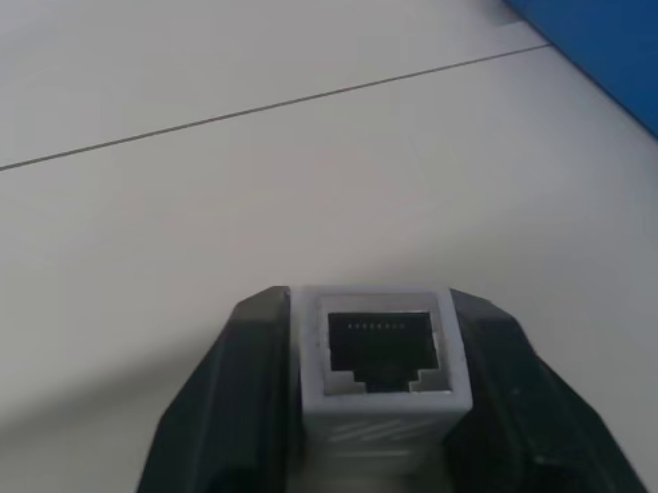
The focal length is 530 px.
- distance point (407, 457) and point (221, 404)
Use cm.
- Just about 3.3 cm.
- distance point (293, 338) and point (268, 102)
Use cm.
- Just about 7.9 cm.
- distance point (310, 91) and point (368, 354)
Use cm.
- Just about 9.0 cm.
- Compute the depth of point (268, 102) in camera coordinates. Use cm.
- Roughly 13.8 cm from the viewpoint.
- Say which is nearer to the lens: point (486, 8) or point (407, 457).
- Point (407, 457), it seems.
